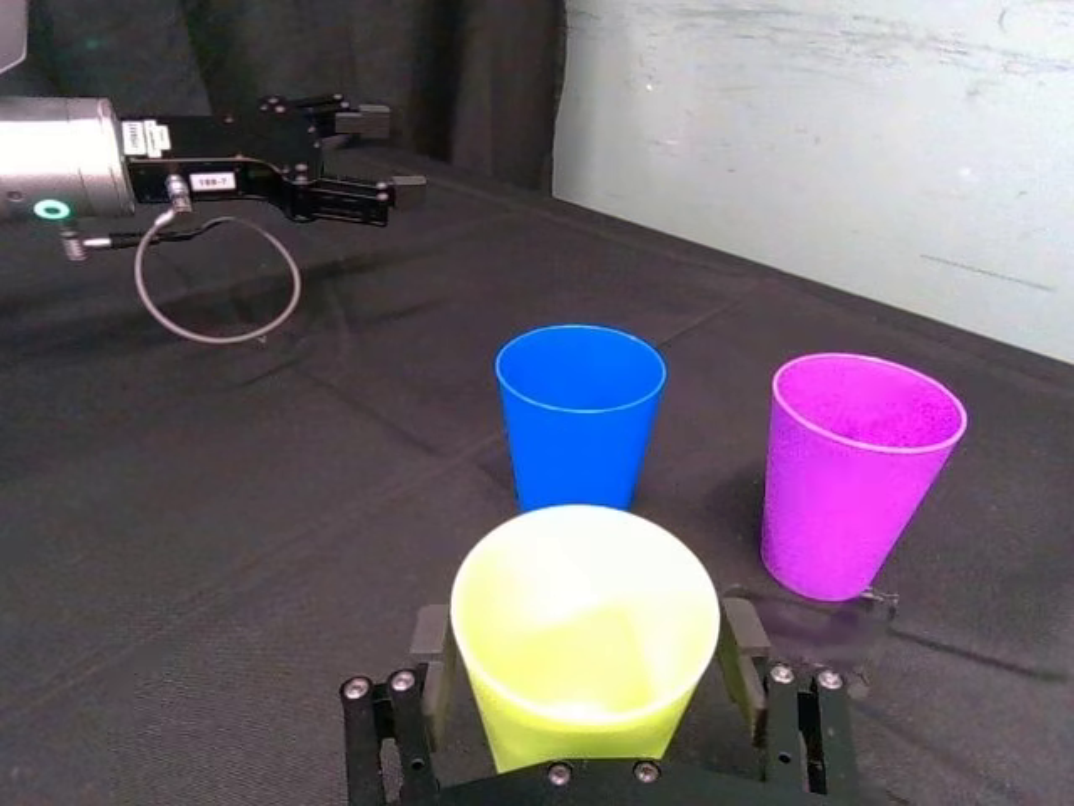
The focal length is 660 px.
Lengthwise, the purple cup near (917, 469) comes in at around 9.5 cm.
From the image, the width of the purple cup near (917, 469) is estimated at 5.6 cm.
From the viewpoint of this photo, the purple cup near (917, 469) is 21.1 cm away.
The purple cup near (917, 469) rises 8.3 cm from the work surface.
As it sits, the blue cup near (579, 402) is 8.1 cm tall.
